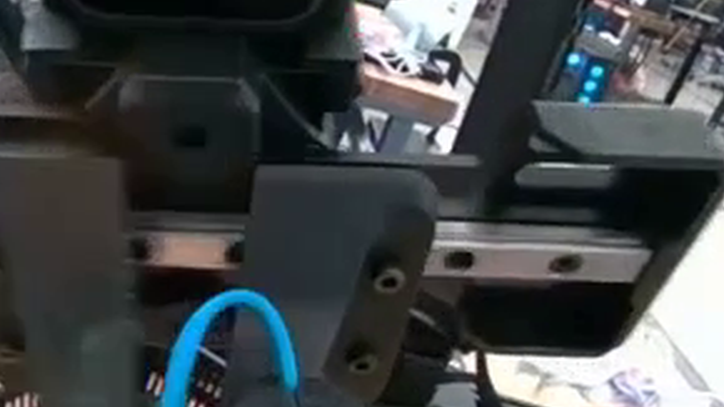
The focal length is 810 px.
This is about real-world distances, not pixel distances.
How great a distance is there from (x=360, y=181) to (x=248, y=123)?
25mm

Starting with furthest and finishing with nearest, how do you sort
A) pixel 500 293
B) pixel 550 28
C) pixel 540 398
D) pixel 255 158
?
1. pixel 540 398
2. pixel 550 28
3. pixel 500 293
4. pixel 255 158

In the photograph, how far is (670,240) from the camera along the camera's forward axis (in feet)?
0.522

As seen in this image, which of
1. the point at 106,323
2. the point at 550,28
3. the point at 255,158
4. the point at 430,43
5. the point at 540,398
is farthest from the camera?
the point at 430,43

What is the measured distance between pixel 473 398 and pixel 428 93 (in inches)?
49.06

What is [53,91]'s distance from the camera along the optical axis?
0.141 m

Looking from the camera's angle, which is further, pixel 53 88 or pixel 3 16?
pixel 3 16

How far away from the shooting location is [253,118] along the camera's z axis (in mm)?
141

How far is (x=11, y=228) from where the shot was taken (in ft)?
0.397

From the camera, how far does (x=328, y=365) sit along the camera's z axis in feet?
0.493

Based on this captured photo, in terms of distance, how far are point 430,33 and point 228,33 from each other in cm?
189.3

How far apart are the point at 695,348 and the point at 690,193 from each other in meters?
3.378

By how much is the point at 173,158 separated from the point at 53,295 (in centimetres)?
3.3

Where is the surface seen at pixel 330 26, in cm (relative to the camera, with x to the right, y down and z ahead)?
(-0.6, -3.2, 15.1)

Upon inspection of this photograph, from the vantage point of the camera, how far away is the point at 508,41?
1.631 feet

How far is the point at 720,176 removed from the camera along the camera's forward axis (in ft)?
0.487

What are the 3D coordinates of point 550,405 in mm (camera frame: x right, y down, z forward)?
(158, 174, 717)

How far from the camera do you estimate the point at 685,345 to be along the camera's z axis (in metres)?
3.239

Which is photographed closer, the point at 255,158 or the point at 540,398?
the point at 255,158

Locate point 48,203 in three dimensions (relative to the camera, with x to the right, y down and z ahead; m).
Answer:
(-0.049, 0.000, 0.121)

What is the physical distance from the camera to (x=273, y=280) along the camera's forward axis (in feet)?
0.432

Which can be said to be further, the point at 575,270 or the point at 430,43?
the point at 430,43

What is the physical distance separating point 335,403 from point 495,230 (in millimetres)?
71
